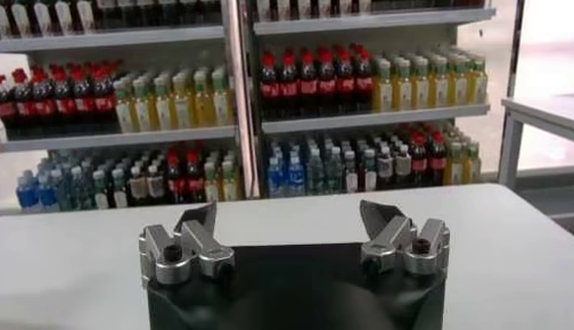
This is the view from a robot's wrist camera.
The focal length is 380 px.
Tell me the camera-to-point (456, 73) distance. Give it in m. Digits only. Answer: 1.44
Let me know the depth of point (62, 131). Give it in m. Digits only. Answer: 1.42
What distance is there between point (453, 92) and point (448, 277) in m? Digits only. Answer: 1.21
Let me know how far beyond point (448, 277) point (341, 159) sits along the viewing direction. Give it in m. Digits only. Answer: 1.09
